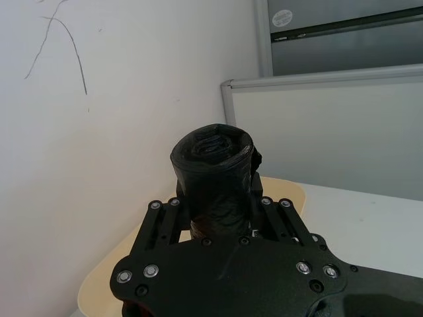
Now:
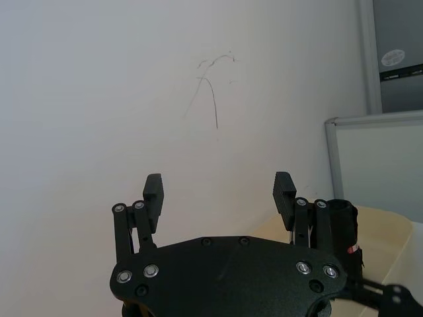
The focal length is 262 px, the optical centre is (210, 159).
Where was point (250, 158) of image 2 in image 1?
[137, 128]
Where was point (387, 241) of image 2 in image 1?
hidden
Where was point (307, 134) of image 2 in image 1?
[203, 97]
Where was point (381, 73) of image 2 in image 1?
[271, 34]
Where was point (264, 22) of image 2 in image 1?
out of view
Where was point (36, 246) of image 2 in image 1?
out of view
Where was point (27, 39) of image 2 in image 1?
out of view
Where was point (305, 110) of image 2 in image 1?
[199, 70]
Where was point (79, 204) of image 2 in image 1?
out of view
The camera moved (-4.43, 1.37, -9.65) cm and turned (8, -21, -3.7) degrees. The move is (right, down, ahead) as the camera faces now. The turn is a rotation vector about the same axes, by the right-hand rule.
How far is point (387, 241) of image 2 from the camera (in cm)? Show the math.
Match in image 1: hidden, so can't triangulate
Depth ≈ 50.1 cm
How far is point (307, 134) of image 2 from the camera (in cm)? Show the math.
Match in image 1: (203, 97)
Lens distortion: small
Corrected for the turn = (203, 97) rotated by (-8, 21, 3.7) degrees = (305, 135)
Shift in x = 305 - 307 = -2 px, too small to triangulate
Depth ≈ 77.8 cm
